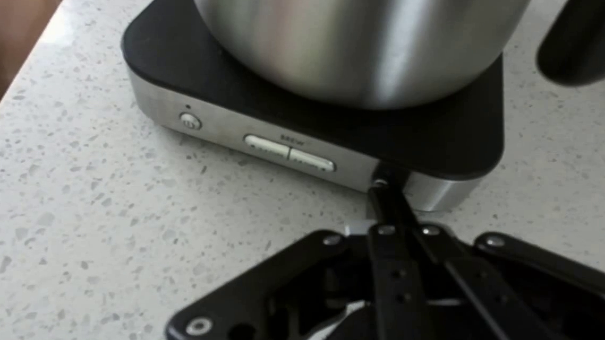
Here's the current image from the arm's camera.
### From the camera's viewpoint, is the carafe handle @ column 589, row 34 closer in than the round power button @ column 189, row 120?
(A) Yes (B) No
A

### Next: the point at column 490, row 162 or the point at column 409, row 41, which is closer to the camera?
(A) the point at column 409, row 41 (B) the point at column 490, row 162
A

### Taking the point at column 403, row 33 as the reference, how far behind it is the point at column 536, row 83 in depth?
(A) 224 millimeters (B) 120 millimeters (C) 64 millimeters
B

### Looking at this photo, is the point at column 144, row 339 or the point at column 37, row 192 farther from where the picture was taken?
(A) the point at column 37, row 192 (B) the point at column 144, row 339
A

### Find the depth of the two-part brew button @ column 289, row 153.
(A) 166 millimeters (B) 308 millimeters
A

